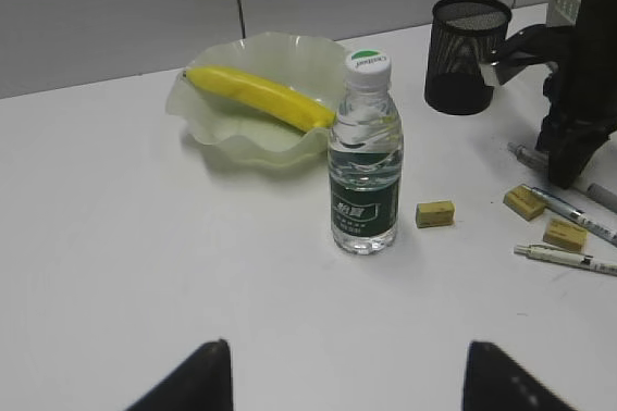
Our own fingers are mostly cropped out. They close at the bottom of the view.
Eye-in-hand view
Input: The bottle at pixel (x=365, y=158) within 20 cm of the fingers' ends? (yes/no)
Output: no
